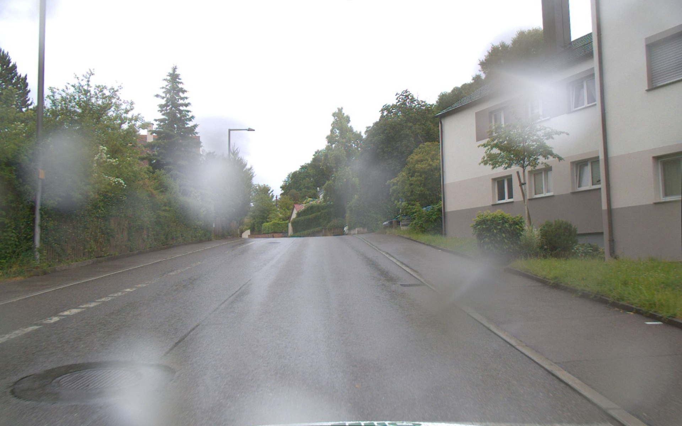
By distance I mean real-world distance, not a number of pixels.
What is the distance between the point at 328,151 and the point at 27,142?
204ft

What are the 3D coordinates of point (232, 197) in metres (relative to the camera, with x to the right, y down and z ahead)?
(-7.98, -0.79, 39.92)

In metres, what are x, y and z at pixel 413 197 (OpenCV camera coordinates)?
(4.00, -0.68, 34.37)

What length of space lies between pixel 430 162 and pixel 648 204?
19901 millimetres

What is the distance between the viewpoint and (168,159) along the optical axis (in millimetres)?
31751

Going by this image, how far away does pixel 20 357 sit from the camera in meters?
6.20

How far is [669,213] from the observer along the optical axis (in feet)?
45.8

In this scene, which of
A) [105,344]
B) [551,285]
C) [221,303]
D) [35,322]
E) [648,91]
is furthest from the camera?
[648,91]

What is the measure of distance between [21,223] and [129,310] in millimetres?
6648

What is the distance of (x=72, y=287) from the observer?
11974 millimetres

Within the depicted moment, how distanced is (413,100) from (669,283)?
116 feet

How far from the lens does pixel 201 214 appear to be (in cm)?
3104

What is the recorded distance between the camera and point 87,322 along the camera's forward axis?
832cm

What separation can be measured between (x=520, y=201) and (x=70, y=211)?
1629cm

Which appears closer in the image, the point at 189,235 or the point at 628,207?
the point at 628,207

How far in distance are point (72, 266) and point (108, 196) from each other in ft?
10.6

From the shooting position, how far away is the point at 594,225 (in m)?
19.8

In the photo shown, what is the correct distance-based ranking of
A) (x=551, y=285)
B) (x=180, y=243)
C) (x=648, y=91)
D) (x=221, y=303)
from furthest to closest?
(x=180, y=243) → (x=648, y=91) → (x=551, y=285) → (x=221, y=303)

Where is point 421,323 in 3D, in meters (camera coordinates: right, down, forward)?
(1.03, 1.51, 7.97)

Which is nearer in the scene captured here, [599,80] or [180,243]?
[599,80]

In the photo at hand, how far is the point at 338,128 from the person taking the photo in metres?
76.3

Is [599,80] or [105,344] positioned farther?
[599,80]

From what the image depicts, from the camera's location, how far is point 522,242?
16290 millimetres
